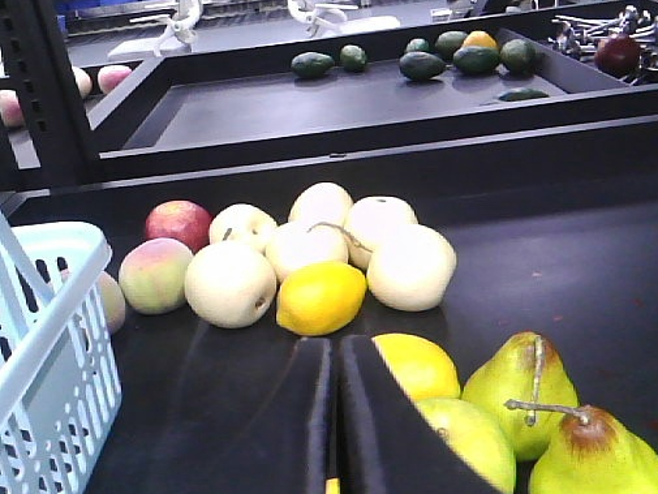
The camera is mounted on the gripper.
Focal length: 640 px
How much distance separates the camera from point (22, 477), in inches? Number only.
14.7

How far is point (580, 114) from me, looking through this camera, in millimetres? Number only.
900

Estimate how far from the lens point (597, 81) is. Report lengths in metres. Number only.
1.082

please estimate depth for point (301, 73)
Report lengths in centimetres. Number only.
149.1

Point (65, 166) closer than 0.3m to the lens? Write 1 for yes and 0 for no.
0

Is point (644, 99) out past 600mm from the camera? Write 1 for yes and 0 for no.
1

